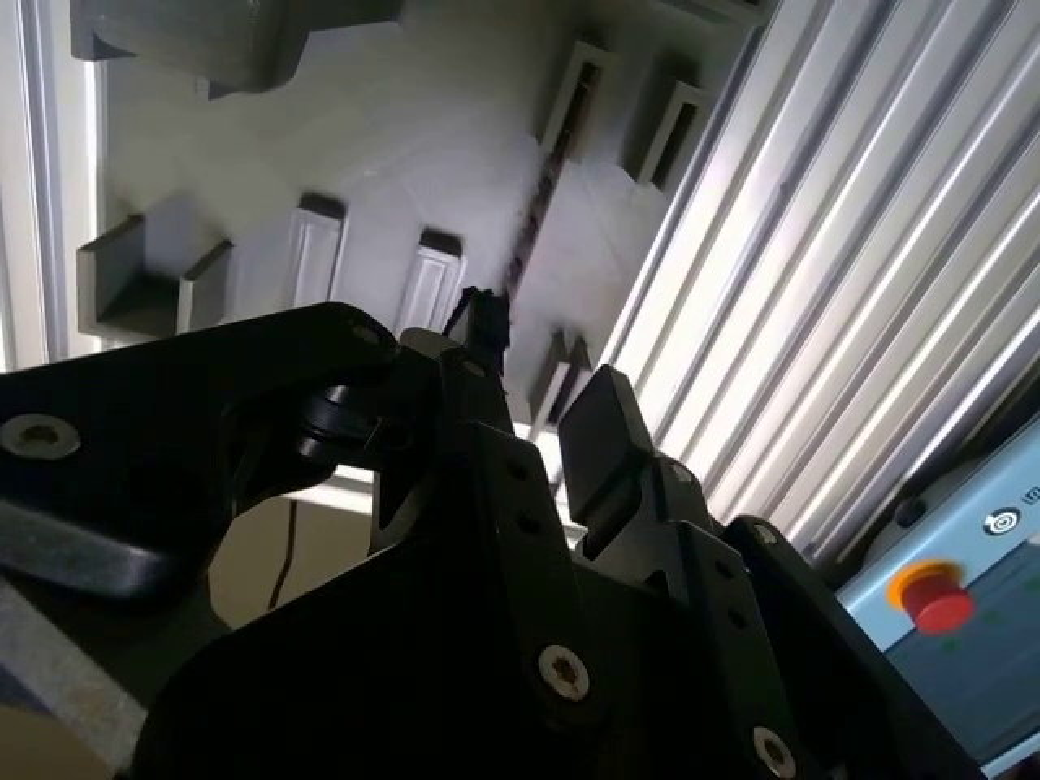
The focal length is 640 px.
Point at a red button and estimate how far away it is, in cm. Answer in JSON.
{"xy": [936, 602], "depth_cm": 30.4}
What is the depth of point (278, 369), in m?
0.090
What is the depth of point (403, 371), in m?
0.108
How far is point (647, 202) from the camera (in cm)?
25.0
